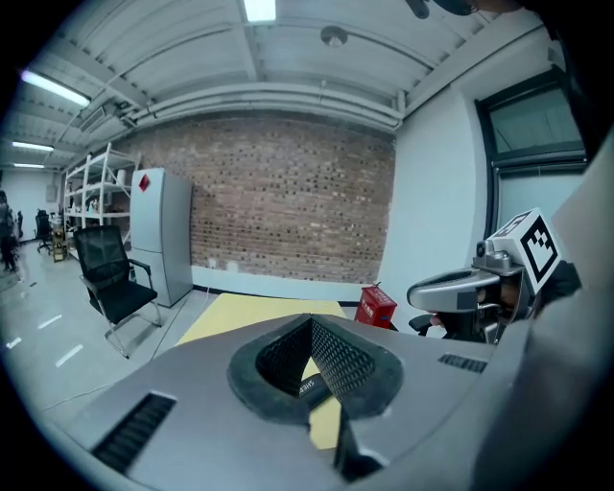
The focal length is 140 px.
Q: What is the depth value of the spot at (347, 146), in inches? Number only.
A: 63.1
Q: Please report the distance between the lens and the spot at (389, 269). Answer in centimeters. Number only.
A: 173.1
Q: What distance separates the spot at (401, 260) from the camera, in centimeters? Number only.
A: 151.5
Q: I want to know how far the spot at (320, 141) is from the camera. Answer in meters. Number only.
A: 1.568
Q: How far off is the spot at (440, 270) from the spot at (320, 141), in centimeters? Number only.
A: 187.5
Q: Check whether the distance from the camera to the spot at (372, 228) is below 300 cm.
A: Yes
